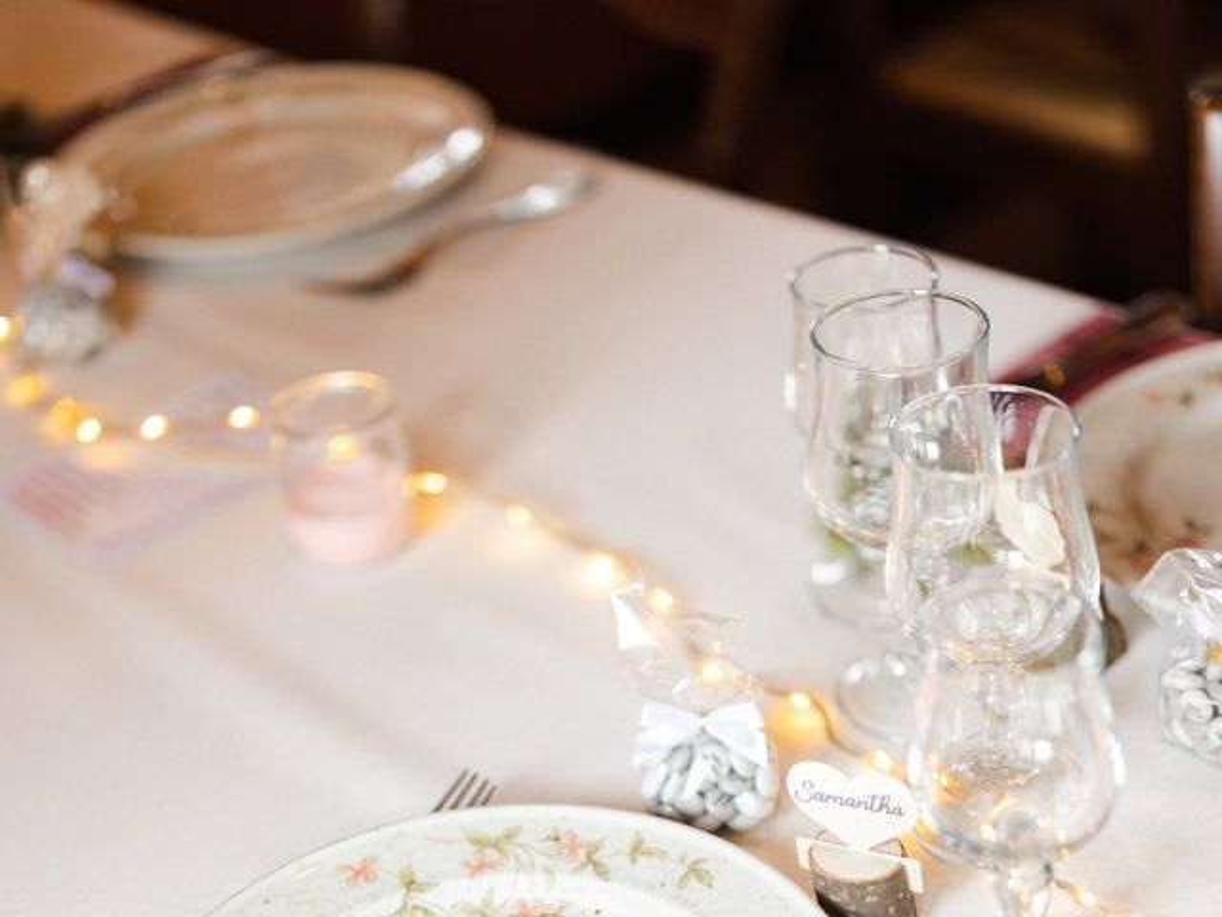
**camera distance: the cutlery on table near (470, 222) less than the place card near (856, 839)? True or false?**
false

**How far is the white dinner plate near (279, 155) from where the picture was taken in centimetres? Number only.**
155

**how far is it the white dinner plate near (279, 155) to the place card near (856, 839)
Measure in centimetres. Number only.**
78

